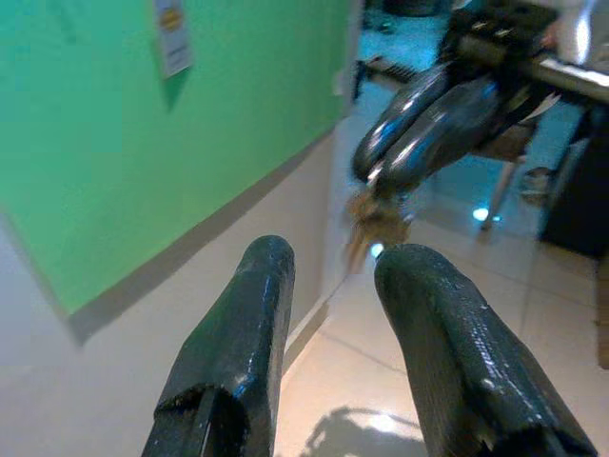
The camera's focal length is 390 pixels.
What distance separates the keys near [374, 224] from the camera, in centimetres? 14.5 centimetres
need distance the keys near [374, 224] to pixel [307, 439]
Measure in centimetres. 85.9 centimetres
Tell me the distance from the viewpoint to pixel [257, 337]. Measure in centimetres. 6.4 centimetres
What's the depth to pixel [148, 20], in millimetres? 314 millimetres
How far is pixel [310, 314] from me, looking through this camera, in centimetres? 99.6 centimetres
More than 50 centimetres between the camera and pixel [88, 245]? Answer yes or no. No
